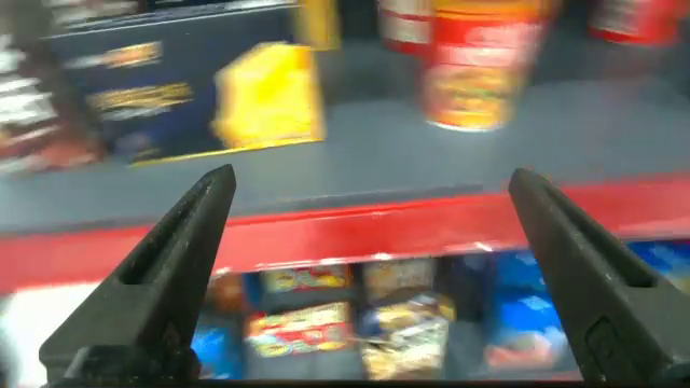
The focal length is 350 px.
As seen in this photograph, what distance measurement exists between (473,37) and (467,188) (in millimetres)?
98

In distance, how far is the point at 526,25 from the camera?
0.22 metres

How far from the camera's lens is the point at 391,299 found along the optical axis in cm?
47.6

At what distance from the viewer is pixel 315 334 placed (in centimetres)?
54.1

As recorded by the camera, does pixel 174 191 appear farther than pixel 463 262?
No

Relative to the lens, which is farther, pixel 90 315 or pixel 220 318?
pixel 220 318

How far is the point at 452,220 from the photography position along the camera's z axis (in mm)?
239

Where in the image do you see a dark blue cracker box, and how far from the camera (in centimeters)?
[184, 97], 25.3 centimeters

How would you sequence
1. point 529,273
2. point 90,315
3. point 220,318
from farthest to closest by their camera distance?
point 220,318 → point 529,273 → point 90,315

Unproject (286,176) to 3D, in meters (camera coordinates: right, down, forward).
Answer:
(-0.044, -0.017, 0.263)

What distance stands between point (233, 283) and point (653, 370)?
23.30 inches

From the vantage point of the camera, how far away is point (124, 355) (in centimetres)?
6.3

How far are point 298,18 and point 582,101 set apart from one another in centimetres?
25.2

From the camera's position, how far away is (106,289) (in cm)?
7.5

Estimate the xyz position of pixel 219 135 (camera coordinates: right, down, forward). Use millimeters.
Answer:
(-99, -50, 277)

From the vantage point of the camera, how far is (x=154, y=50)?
0.23 meters

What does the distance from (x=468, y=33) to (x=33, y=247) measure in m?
0.33

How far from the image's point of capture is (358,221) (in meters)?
0.24

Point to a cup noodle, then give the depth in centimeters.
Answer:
(473, 65), 24.0 centimeters
